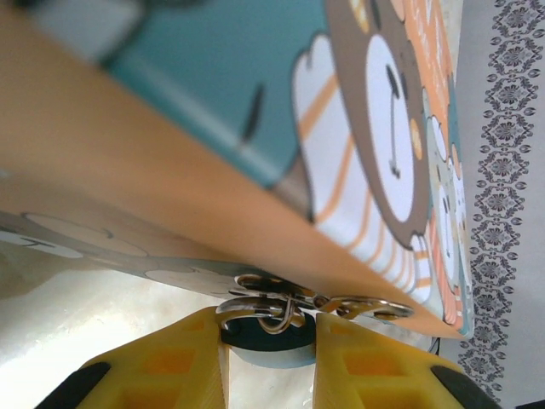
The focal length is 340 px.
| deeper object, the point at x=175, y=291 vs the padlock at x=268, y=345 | point at x=175, y=291 |
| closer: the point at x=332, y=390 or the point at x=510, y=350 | point at x=332, y=390 |
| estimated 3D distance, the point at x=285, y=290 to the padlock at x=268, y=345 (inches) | 0.7 |
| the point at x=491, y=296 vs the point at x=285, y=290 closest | point at x=285, y=290 |
